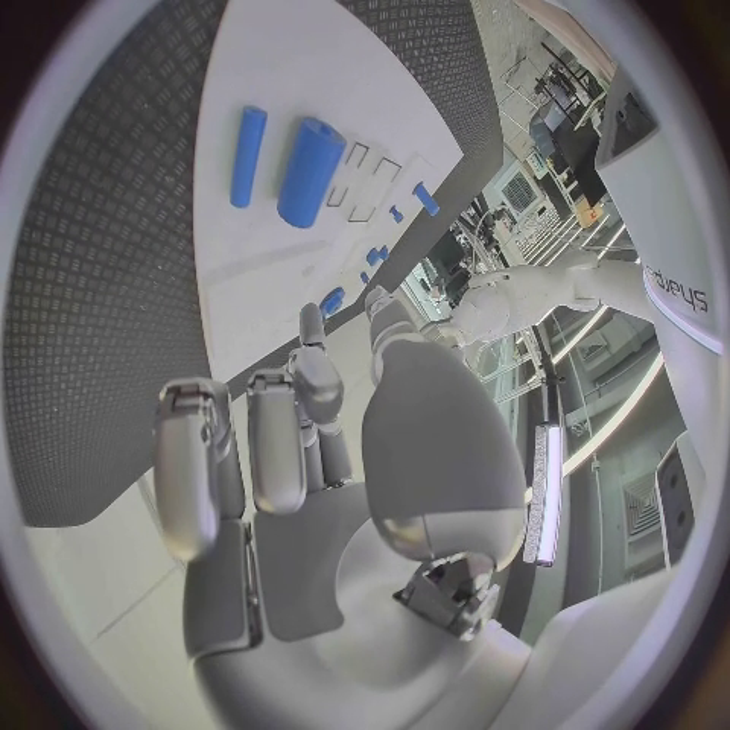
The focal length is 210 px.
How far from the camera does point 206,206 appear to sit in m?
0.097

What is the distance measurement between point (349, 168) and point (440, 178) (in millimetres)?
247

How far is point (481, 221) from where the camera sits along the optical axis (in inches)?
25.14

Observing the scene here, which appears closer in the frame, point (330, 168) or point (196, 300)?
point (330, 168)

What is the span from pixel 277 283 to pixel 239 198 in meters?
0.131

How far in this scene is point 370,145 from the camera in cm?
14.8

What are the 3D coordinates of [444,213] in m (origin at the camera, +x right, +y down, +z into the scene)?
(0.233, -0.324, 0.464)

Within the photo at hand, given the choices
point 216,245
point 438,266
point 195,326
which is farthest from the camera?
point 438,266

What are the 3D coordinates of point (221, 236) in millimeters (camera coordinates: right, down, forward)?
(-105, -78, 124)

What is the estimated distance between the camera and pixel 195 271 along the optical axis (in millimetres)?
130

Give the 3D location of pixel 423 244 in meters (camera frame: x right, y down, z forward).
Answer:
(0.201, -0.295, 0.568)

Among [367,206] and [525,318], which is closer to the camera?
[367,206]

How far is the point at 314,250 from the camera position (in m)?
0.229

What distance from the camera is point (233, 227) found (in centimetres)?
12.6

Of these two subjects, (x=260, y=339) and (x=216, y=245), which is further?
(x=260, y=339)

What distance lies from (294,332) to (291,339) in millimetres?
31

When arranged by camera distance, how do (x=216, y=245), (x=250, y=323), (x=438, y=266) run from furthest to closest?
(x=438, y=266) → (x=250, y=323) → (x=216, y=245)

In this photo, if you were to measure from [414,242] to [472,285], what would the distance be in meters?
0.203

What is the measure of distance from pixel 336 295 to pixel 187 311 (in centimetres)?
26.8

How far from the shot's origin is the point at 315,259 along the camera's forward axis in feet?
0.814

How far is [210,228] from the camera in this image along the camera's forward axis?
112mm

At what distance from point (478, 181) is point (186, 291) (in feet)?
2.170

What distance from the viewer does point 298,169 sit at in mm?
109
